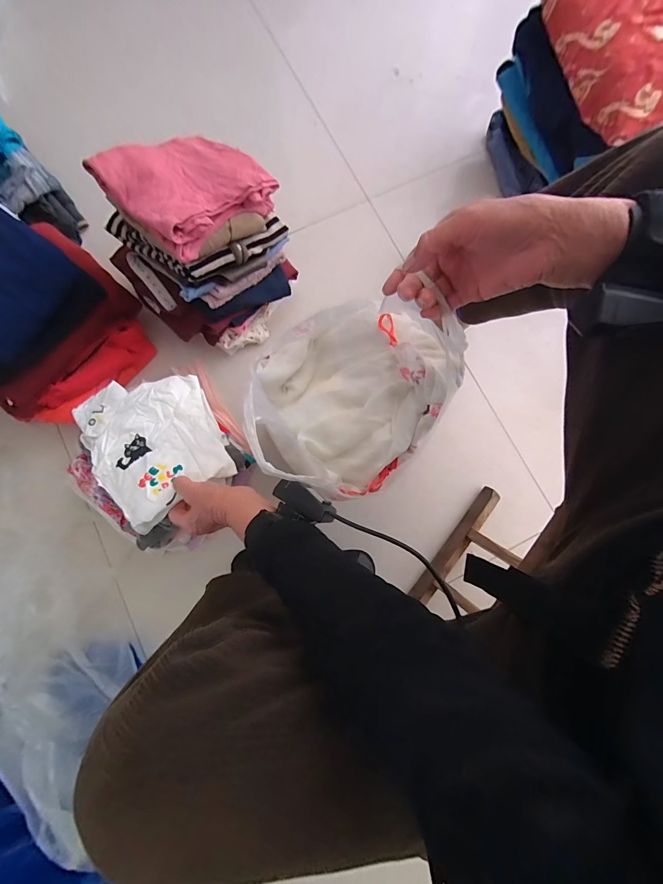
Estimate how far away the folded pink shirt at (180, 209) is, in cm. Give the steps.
Edges: (121, 145), (208, 254)
Real span ≈ 20.1 cm
Span in pixels = √((208 - 121)² + (254 - 145)²) = 139 px
Focal length ≈ 360 px
Depth = focal length × real span / span in pixels = 360 × 20.1 / 139 = 52.1 cm
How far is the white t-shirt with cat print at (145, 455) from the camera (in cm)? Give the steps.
Edges: (102, 390), (162, 521)
Real span ≈ 21.3 cm
Span in pixels = √((162 - 102)² + (521 - 390)²) = 144 px
Depth = focal length × real span / span in pixels = 360 × 21.3 / 144 = 53.2 cm
